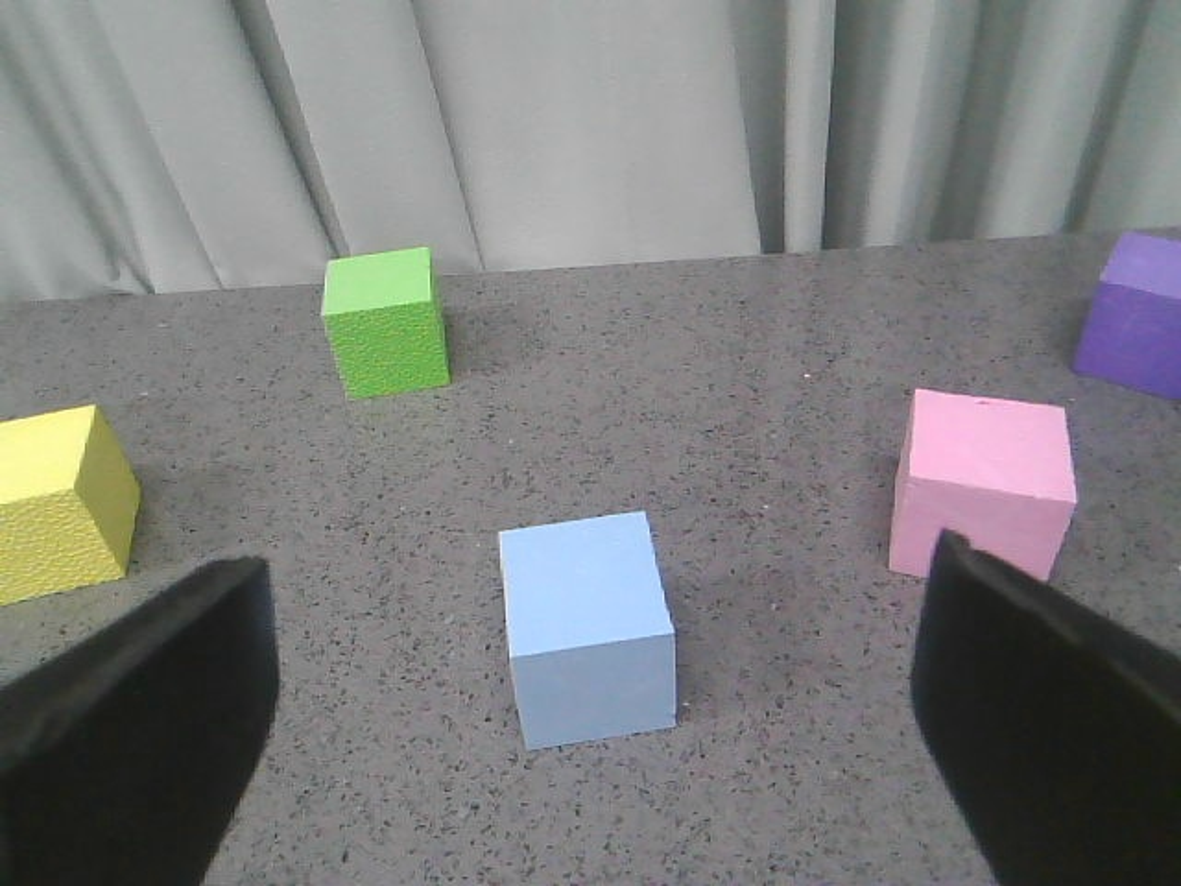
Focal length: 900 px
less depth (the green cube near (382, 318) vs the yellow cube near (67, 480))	the yellow cube
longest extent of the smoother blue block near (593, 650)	0.084 meters
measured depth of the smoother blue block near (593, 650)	0.317 meters
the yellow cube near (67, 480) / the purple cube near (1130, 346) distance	0.522 meters
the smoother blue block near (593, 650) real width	0.057 meters
